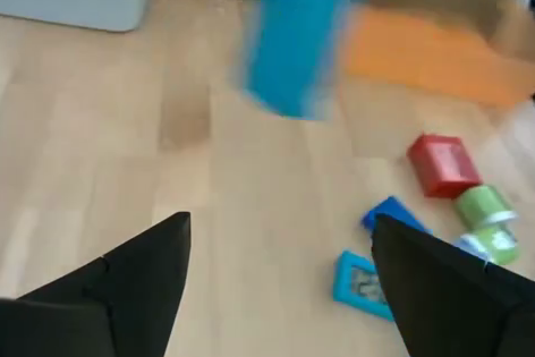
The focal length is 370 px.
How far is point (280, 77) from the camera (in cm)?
12.2
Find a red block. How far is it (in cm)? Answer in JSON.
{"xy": [448, 173], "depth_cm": 32.5}
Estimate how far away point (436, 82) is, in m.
0.431
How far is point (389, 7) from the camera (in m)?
0.545
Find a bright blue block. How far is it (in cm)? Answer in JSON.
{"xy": [351, 262], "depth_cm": 27.0}
